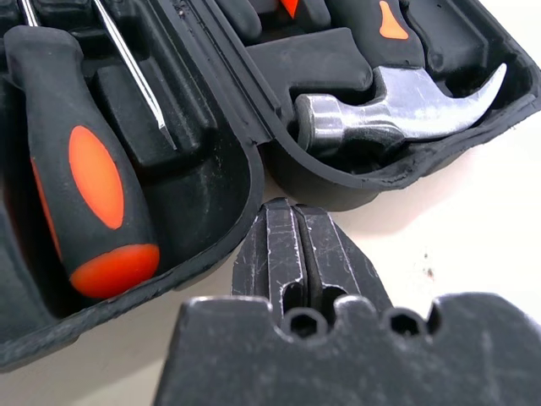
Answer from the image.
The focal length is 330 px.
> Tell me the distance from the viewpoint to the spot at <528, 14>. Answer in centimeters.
23 cm
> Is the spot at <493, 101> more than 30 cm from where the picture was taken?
no
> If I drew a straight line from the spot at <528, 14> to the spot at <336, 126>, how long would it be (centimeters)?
21 cm
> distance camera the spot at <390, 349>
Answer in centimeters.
4 cm
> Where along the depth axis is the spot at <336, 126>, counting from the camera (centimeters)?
12 cm
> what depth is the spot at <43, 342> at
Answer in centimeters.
7 cm
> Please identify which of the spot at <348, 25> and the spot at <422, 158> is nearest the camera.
the spot at <422, 158>
